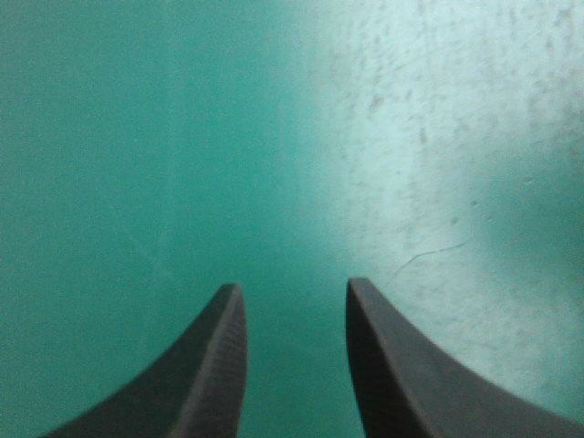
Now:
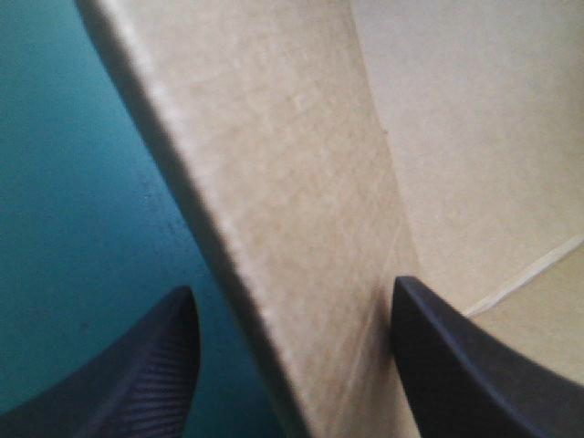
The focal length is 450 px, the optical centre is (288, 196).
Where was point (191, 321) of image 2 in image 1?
on the gripper
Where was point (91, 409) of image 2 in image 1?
on the gripper
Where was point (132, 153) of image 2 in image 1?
out of view
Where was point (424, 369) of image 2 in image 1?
on the gripper
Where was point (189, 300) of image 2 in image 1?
on the gripper
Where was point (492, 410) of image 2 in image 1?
on the gripper
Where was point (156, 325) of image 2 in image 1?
on the gripper
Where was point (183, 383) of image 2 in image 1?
on the gripper
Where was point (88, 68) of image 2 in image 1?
out of view
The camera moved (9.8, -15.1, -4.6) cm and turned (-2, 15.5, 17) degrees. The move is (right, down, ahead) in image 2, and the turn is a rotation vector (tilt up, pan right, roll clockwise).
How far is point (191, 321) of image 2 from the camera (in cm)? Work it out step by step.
Same point in image 1: it moves with the camera, so can't triangulate
Depth ≈ 11.1 cm
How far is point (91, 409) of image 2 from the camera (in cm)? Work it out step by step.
Same point in image 1: it moves with the camera, so can't triangulate
Depth ≈ 6.7 cm
